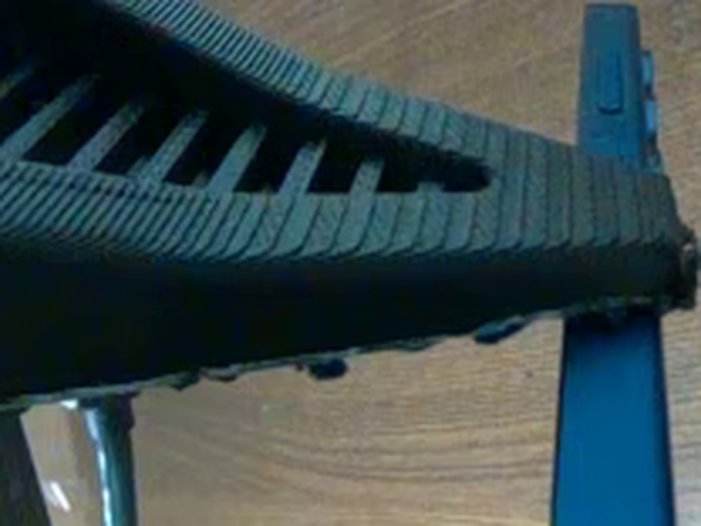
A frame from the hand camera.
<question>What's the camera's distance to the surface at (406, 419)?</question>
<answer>17.5 inches</answer>
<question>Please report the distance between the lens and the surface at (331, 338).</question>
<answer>2.9 inches</answer>
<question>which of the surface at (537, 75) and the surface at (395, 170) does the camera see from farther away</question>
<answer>The surface at (537, 75)</answer>
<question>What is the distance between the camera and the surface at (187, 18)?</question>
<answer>3.8 inches</answer>
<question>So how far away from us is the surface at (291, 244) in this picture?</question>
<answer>2.8 inches</answer>
